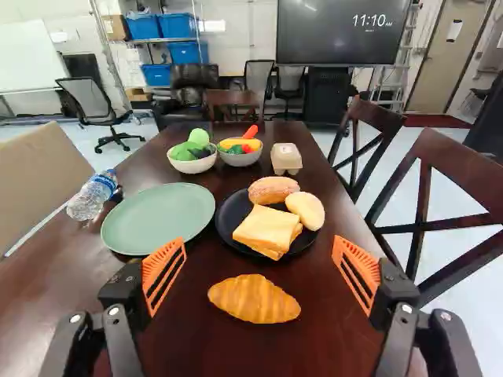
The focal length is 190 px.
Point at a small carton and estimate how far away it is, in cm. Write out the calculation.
Location: (286, 158)
Endpoints: (270, 159), (301, 159)
Span in pixels = 301 − 270 = 31 px
Physical span ≈ 9.9 cm
Depth = focal length × physical span ÷ span in pixels = 190 × 9.9 ÷ 31 = 60.7 cm
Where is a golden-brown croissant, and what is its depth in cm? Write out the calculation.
Location: (253, 300)
Endpoints: (208, 299), (295, 299)
Span in pixels = 295 − 208 = 87 px
Physical span ≈ 13.3 cm
Depth = focal length × physical span ÷ span in pixels = 190 × 13.3 ÷ 87 = 29.0 cm
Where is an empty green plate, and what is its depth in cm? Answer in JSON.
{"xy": [157, 218], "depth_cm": 45.0}
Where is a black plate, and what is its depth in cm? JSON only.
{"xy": [296, 244], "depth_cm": 38.7}
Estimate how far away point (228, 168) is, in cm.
67.4
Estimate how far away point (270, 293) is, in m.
0.279
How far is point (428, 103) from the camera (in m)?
3.883
